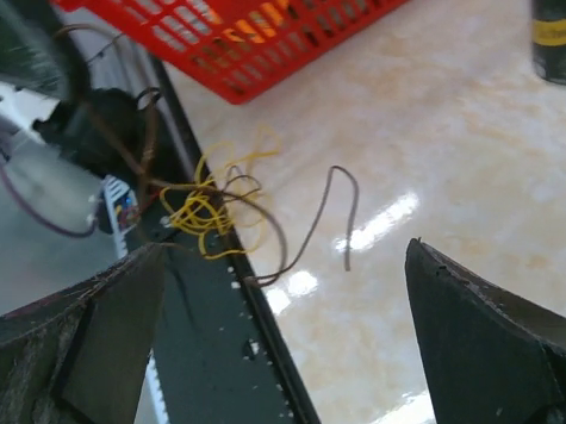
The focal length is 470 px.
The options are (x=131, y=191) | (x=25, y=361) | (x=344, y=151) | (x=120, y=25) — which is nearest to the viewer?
(x=25, y=361)

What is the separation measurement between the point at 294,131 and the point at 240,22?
4.93 inches

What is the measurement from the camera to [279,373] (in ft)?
1.349

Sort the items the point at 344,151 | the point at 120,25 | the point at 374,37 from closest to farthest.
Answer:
the point at 120,25, the point at 344,151, the point at 374,37

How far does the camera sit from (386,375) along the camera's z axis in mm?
365

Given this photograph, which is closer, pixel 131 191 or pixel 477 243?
pixel 477 243

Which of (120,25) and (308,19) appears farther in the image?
(308,19)

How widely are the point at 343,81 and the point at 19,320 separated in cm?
44.7

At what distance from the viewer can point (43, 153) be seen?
28.93 inches

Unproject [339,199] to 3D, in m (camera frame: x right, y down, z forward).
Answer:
(0.053, -0.012, 0.442)

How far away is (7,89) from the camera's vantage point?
433mm

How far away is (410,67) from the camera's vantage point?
1.492ft

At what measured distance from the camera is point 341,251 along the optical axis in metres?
0.421

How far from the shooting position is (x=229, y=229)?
494 millimetres

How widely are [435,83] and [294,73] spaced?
0.545ft

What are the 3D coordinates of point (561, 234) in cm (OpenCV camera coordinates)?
(20.6, 1.6, 33.7)

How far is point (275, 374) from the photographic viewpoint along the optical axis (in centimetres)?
41.0

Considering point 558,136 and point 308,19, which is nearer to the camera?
point 558,136

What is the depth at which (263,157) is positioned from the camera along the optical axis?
507 millimetres

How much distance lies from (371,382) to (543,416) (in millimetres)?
317

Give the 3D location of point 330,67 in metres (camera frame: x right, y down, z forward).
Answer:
(0.053, -0.160, 0.506)

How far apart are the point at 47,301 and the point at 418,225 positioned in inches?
13.33

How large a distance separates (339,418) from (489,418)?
12.07 inches
